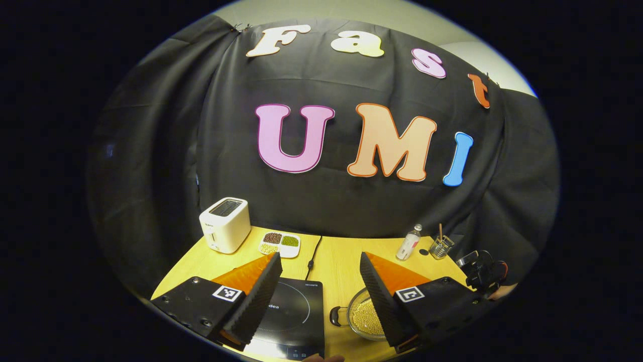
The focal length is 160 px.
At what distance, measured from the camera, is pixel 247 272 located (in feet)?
0.306

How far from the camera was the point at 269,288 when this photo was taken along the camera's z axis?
9.2 centimetres

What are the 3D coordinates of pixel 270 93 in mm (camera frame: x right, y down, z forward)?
(-193, -379, 489)

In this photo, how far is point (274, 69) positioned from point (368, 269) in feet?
2.385

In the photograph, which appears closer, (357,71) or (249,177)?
(357,71)

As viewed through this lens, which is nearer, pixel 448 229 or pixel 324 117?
pixel 324 117

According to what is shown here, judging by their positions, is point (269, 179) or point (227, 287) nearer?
point (227, 287)

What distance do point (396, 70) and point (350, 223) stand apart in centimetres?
78.4

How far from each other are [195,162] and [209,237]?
39.7cm

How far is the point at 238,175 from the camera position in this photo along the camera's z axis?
0.621 metres

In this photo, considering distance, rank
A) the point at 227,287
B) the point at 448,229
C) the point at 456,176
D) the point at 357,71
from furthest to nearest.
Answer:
the point at 448,229 → the point at 456,176 → the point at 357,71 → the point at 227,287

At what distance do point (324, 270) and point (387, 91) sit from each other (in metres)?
0.755

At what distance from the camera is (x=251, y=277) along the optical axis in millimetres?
87

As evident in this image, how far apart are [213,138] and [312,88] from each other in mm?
468

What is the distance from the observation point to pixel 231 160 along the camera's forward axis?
0.593m

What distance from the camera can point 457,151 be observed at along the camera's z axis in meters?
0.501

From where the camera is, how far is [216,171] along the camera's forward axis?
60.5 centimetres

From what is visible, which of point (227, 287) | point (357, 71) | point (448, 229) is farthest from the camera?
point (448, 229)

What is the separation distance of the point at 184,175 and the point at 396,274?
31.69 inches

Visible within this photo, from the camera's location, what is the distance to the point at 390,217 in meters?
0.666

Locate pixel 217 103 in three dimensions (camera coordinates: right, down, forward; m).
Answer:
(-0.449, -0.391, 0.498)

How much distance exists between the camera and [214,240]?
1.399ft

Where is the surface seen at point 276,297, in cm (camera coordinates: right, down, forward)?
(-11.6, 33.2, 29.9)
